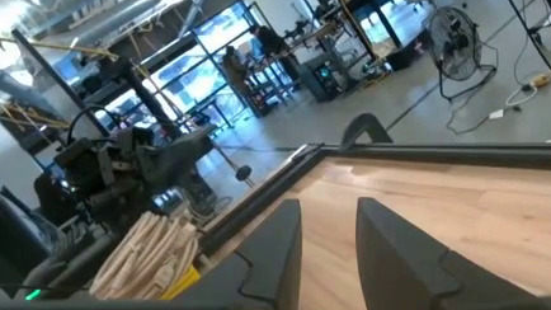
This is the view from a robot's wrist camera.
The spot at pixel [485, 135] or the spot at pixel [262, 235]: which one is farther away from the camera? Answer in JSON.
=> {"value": "spot at pixel [485, 135]"}
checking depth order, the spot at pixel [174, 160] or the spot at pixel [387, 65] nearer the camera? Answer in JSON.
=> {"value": "spot at pixel [174, 160]"}
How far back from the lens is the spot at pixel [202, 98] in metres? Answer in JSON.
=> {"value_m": 5.32}
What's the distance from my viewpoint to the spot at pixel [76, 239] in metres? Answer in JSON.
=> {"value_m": 1.32}
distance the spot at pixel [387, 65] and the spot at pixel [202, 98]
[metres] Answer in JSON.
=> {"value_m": 2.35}
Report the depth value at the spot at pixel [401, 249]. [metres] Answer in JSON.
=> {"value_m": 0.08}
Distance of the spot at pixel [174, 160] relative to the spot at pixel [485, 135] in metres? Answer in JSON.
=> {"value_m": 2.17}
